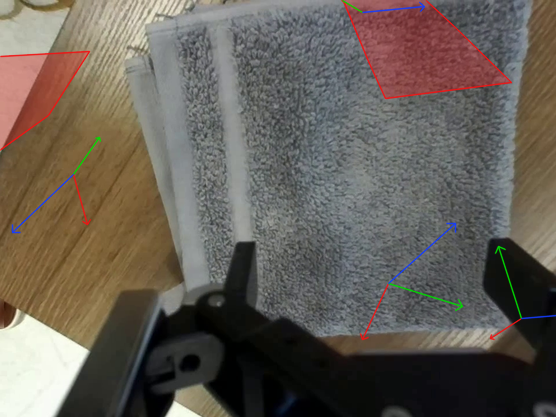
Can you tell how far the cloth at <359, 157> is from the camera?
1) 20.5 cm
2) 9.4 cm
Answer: 1)
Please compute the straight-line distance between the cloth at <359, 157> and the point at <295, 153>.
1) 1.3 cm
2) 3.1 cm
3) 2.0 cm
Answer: 2)
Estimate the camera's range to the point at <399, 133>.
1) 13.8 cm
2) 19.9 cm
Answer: 2)
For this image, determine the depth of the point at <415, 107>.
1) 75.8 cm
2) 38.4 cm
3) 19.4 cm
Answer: 3)
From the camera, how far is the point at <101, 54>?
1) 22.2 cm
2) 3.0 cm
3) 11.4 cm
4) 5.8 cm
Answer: 1)
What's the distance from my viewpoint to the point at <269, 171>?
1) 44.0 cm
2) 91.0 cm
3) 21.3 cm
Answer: 3)
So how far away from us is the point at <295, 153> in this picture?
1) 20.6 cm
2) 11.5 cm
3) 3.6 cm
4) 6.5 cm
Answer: 1)
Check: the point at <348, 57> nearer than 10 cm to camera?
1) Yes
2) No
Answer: 2)
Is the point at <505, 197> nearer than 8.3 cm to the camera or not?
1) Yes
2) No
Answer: 2)
